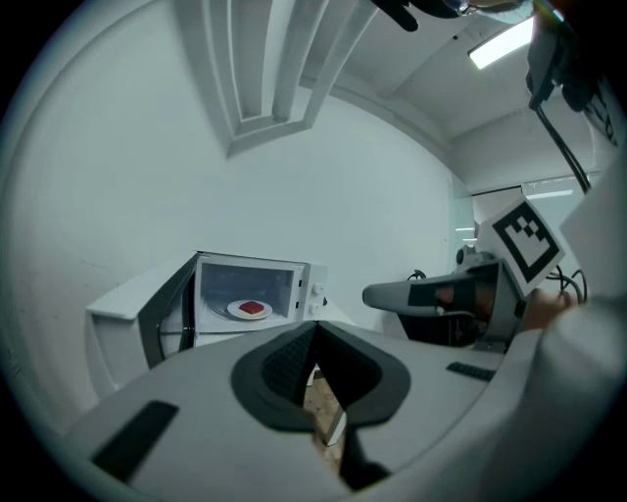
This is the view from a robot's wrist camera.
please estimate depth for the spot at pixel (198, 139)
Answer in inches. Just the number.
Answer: 18.2
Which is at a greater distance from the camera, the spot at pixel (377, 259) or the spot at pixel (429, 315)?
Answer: spot at pixel (377, 259)
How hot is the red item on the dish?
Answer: The photo can't show its temperature, so I can't tell.
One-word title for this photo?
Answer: Microwave
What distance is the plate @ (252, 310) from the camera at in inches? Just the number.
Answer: 17.7
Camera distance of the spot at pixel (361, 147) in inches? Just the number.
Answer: 45.0
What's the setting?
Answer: It's an indoor room with plain white walls and bright ceiling lights.
